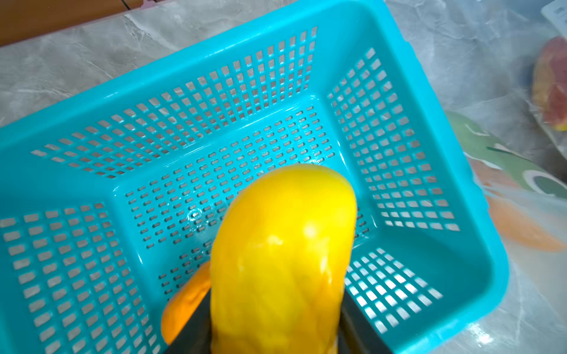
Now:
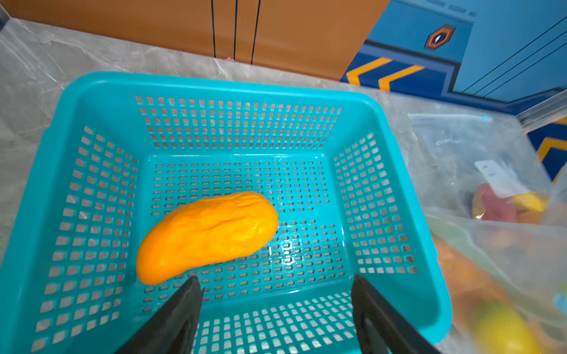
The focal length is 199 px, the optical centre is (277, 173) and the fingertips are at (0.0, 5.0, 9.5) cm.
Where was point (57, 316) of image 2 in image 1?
out of view
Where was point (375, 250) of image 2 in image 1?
[396, 194]
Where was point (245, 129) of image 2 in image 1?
[207, 112]
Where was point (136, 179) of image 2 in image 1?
[112, 222]
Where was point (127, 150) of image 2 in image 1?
[80, 203]
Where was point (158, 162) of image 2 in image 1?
[126, 191]
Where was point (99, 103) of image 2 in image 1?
[1, 185]
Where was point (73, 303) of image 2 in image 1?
out of view
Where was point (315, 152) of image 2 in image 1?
[301, 97]
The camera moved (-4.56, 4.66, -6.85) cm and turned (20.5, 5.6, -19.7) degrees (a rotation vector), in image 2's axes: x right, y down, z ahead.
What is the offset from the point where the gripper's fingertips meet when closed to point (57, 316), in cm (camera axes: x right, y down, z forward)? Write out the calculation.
Match in image 1: out of view, so can't triangulate
Estimated depth: about 14.6 cm
Right of the camera: about -16.2 cm
Down from the camera: about 9.9 cm
Offset = (right, down, depth) - fingertips = (-16.2, 9.9, 14.6) - (0.0, 5.0, 9.5) = (-16.2, 4.9, 5.1) cm
Would closing now pinch that exact spot? no
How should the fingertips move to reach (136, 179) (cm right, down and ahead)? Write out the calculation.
Match in image 1: (112, 222)
Lens distortion: small
Corrected for the turn = (112, 222) rotated by (-20.5, -5.6, 19.7) degrees = (31, 235)
Parallax in x = 31 - 136 = -105 px
Pixels from centre = 31 - 277 = -246 px
Depth = (focal length * move right - pixels from centre * move ahead) / parallax = (199 * (-4.56) - (-246) * (-6.85)) / (-105) = (-907.44 - 1685.1) / (-105) = -2592.54 / (-105) = 24.7 cm
Right of the camera = (x - centre x) * depth / focal length = (136 - 277) * 24.7 / 199 = -17.5 cm
Down from the camera = (y - centre y) * depth / focal length = (179 - 173) * 24.7 / 199 = 0.7 cm
Offset = (right, down, depth) - fingertips = (-17.5, 0.7, 24.7) - (0.0, 5.0, 9.5) = (-17.5, -4.3, 15.2) cm
Would closing now pinch that exact spot? no
